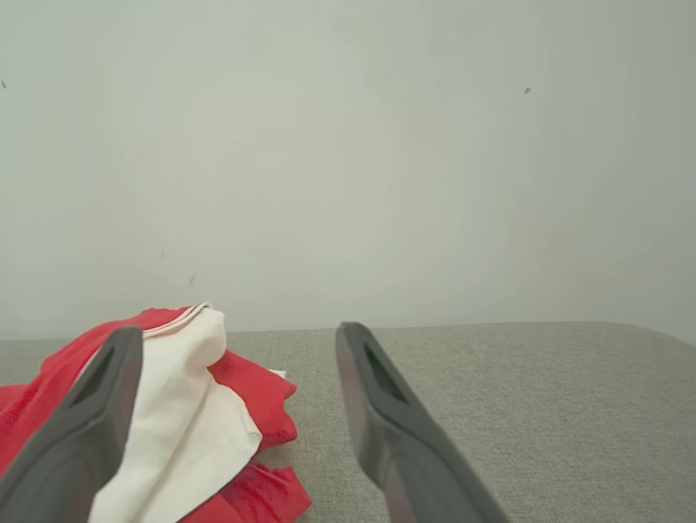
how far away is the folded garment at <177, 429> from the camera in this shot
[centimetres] 20.1cm
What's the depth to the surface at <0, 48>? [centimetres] 49.5cm
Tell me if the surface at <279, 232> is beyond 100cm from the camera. nope
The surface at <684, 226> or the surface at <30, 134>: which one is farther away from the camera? the surface at <684, 226>
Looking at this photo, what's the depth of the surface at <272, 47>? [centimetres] 53.0cm
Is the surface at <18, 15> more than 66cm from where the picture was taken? nope
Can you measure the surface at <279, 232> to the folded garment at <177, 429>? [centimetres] 39.6cm
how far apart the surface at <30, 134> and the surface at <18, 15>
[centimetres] 12.0cm
